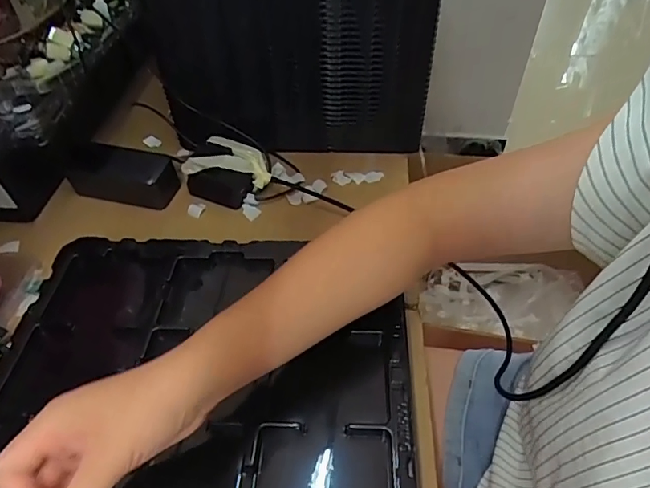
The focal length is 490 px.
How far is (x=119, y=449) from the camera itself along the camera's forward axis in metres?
0.274

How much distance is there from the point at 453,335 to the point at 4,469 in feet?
2.102

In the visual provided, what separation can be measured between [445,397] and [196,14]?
1.764ft

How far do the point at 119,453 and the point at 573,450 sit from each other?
0.907ft

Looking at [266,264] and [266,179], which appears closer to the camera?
[266,264]

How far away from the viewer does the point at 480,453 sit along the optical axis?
520 millimetres

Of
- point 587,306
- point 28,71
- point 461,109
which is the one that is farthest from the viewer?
point 461,109

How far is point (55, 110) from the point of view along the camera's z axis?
1.827ft

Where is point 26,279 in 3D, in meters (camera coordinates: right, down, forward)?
(-0.324, 0.039, 0.527)

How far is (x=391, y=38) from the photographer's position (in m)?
0.533

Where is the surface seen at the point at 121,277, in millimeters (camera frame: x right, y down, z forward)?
(-194, 32, 464)

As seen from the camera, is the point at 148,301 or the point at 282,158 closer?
the point at 148,301

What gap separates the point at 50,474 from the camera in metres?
0.286

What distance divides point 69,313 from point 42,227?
0.201m

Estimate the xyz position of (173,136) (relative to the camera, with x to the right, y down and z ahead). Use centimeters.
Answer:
(-21.0, -15.0, 67.4)

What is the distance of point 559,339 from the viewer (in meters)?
0.335

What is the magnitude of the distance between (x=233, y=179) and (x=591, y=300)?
16.15 inches

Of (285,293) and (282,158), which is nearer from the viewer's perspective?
(285,293)

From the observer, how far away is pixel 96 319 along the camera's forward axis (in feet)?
1.423

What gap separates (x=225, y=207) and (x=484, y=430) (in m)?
0.395

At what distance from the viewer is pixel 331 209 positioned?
0.585 metres

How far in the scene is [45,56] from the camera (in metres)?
0.540

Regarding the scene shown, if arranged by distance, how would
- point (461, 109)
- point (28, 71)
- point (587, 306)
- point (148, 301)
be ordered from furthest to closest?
point (461, 109), point (28, 71), point (148, 301), point (587, 306)
